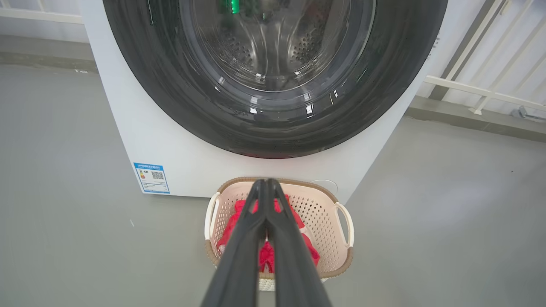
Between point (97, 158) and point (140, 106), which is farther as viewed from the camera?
point (97, 158)

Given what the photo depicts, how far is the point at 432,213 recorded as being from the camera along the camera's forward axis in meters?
0.715

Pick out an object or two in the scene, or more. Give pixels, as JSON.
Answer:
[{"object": "basket", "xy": [341, 238]}, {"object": "clothes", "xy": [266, 256]}]

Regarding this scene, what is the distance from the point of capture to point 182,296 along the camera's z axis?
42.2 cm

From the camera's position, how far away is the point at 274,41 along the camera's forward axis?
39.2cm

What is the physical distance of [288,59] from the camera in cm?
41.1

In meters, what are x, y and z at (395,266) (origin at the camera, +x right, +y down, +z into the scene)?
(0.321, 0.309, 0.541)

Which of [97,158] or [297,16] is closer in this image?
[297,16]

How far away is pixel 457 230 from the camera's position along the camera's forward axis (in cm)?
67.6

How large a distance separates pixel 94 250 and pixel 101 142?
41.7 cm

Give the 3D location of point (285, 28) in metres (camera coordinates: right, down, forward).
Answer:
(0.021, -0.221, 0.378)

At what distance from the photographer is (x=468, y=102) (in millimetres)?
1499

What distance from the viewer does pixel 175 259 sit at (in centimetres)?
47.8

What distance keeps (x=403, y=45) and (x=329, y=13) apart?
13.4 cm

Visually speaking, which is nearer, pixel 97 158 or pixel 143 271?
pixel 143 271

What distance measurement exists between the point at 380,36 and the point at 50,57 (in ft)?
4.885

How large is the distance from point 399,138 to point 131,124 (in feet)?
3.851

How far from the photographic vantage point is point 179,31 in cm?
33.0
